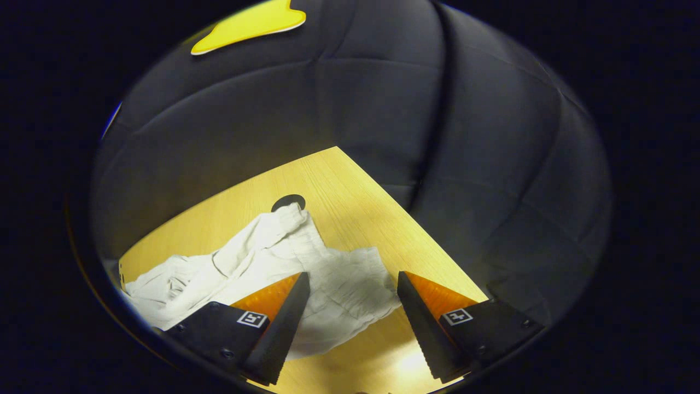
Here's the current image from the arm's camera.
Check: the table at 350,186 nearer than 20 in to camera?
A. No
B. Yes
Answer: B
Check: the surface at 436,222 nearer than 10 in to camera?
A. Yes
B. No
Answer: B
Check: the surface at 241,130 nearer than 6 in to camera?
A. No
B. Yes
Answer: A
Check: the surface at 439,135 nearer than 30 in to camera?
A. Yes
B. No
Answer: A
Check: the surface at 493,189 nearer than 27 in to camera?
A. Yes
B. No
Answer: A
